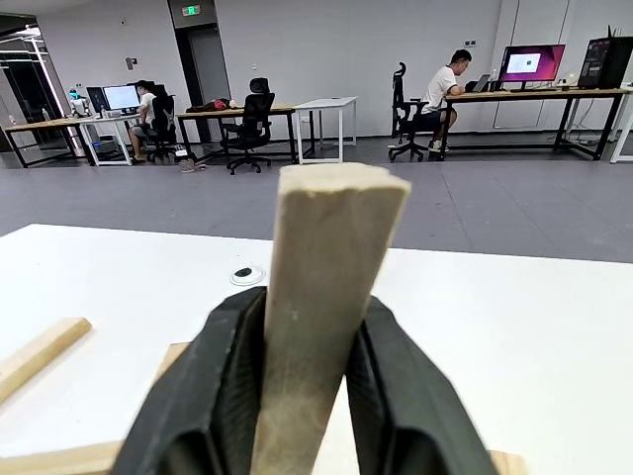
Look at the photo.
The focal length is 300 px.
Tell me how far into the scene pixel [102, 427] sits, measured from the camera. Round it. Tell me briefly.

The distance from the camera to pixel [102, 427] is 26 centimetres.

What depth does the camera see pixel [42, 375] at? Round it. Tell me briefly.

The distance from the camera to pixel [42, 375] is 31 centimetres.

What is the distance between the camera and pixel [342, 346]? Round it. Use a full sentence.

The estimated depth of pixel [342, 346] from the camera is 7 centimetres.

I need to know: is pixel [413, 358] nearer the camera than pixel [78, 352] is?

yep

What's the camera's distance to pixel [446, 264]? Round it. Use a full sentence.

As far as I can tell, pixel [446, 264] is 41 centimetres from the camera.

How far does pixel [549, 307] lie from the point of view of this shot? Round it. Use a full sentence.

Seen from the camera, pixel [549, 307] lies at a depth of 34 centimetres.

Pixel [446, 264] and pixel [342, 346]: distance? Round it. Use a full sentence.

The direct distance between pixel [446, 264] and pixel [342, 346] works out to 38 centimetres.

